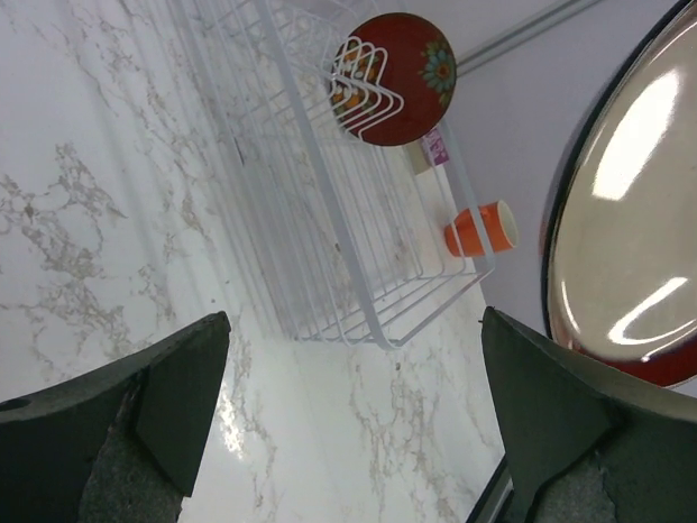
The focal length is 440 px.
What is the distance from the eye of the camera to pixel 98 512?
77 mm

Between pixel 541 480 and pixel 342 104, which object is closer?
pixel 541 480

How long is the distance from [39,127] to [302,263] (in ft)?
0.792

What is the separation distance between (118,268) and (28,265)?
0.052 meters

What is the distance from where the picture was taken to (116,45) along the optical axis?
1.136ft

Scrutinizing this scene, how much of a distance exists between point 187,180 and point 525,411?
0.330m

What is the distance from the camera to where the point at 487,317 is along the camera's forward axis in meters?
0.141

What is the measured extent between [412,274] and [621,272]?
0.435 meters

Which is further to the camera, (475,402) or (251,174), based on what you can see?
(475,402)

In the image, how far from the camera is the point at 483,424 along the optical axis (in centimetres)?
68.1

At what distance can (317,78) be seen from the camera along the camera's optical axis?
568 mm

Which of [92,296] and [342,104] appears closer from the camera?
[92,296]

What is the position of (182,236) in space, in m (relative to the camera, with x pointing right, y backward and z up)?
(-0.130, -0.347, 0.020)

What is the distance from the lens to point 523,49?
798mm

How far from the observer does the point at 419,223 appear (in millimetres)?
689

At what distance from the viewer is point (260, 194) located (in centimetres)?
42.9

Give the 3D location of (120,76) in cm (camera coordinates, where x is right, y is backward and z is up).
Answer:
(-17.6, -34.2, 14.3)

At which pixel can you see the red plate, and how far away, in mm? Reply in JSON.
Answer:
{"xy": [414, 51], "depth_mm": 535}
